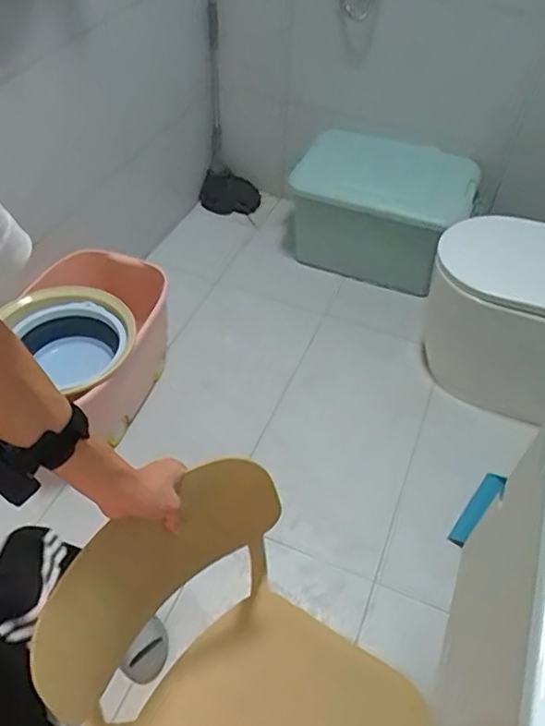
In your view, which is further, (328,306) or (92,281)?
(328,306)

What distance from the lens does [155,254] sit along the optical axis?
1.85 meters

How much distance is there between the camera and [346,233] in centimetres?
166.7

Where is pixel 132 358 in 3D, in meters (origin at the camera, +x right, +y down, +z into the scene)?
(-0.344, -0.010, 1.427)

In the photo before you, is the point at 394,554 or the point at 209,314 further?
the point at 209,314

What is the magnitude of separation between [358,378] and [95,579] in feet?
3.85

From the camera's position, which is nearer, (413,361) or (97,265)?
(97,265)

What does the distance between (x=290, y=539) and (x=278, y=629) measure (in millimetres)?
507

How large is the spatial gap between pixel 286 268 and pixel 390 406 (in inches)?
20.59

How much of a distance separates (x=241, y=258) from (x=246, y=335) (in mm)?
250

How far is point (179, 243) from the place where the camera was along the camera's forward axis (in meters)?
1.86

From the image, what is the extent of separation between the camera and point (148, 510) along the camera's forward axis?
0.60 metres

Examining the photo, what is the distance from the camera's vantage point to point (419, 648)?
119.9cm

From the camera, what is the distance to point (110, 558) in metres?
0.64

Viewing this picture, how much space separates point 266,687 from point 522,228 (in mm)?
1336

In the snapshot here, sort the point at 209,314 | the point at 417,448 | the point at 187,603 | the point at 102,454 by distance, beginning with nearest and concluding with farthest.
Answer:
the point at 102,454 < the point at 187,603 < the point at 417,448 < the point at 209,314

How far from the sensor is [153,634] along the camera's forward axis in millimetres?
1170

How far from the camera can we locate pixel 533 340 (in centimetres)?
143.4

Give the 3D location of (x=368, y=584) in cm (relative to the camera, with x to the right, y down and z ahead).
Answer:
(20.5, 47.5, 124.7)

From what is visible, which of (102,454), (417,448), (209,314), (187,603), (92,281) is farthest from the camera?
(209,314)

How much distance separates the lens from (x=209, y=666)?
32.54 inches

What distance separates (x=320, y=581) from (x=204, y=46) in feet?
4.45

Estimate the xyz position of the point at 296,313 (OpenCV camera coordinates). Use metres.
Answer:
(0.074, -0.150, 1.758)
